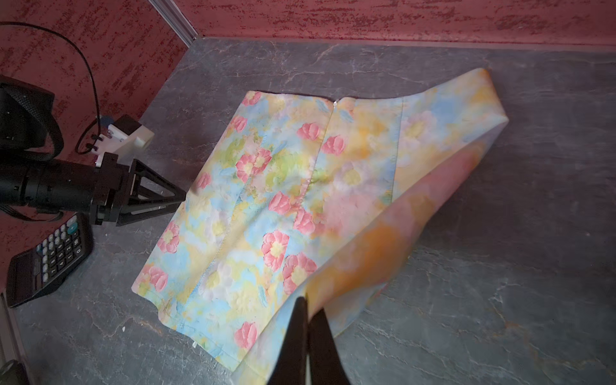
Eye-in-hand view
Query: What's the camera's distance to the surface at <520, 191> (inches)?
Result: 8.6in
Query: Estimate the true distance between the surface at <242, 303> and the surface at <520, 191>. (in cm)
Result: 33.5cm
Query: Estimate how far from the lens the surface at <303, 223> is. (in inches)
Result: 11.0in
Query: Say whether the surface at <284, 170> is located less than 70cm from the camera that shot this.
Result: yep
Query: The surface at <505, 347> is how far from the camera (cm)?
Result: 18.4cm
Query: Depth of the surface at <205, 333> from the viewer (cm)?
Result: 28.5cm
